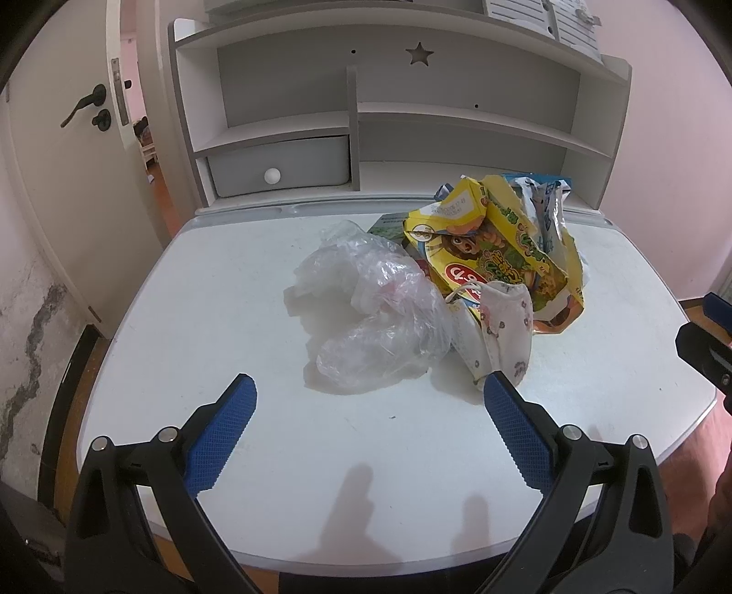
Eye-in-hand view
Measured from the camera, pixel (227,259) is 307 mm away.
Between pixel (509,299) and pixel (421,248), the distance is 93 mm.
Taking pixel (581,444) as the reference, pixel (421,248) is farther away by 176 mm.
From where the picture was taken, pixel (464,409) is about 182 mm away.
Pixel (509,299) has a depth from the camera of 160 mm.
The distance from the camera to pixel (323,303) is 255 mm.
